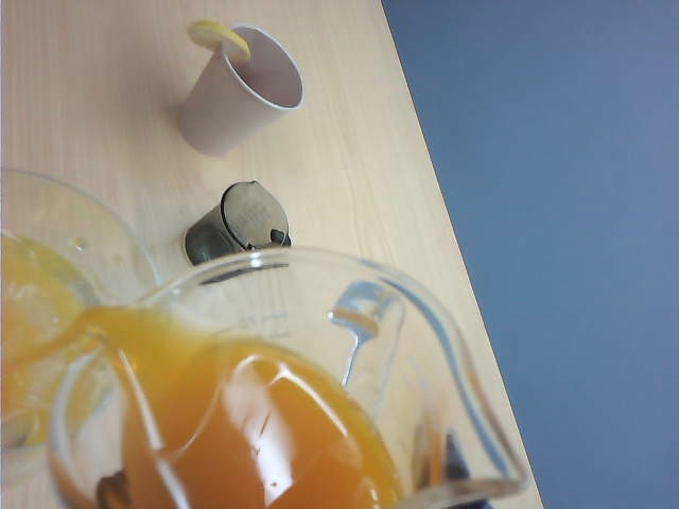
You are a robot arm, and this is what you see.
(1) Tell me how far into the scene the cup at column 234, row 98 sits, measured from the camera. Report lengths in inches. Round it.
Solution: 14 inches
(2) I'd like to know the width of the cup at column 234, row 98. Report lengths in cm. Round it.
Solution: 6 centimetres
